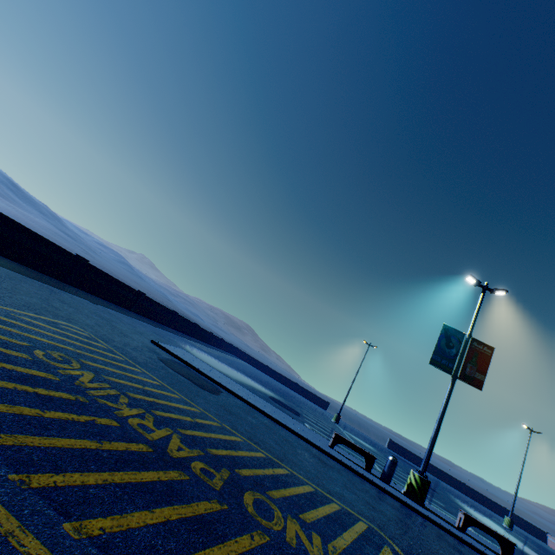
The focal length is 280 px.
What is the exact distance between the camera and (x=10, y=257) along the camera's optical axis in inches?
448

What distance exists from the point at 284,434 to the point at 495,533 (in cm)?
863

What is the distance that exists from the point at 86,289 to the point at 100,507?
52.9ft

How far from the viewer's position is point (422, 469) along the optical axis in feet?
35.8

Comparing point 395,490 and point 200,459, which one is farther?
point 395,490

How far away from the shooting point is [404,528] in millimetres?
6730

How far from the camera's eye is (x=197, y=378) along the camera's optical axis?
9.94 m

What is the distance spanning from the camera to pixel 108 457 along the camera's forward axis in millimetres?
2957

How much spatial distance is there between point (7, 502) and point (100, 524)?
648 millimetres

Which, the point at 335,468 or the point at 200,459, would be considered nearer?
the point at 200,459

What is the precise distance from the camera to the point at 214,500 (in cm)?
330

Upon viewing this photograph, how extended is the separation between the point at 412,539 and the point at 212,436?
5211mm

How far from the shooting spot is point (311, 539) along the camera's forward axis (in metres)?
3.72

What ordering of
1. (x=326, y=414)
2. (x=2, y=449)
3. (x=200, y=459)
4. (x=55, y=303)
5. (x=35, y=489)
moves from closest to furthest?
(x=35, y=489), (x=2, y=449), (x=200, y=459), (x=55, y=303), (x=326, y=414)

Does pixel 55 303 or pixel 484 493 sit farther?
pixel 484 493

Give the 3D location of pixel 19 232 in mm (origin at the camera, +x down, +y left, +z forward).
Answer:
(-1812, 10466, 11258)

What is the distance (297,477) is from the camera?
5.85 meters

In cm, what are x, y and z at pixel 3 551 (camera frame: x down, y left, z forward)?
(159, 159, 161)

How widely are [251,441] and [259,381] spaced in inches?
775

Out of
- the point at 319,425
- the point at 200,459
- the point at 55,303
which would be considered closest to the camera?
the point at 200,459

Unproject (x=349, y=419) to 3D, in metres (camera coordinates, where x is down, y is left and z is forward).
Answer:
(29.11, -14.87, 56.97)

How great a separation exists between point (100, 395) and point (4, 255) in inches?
436

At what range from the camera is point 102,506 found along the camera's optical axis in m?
2.31
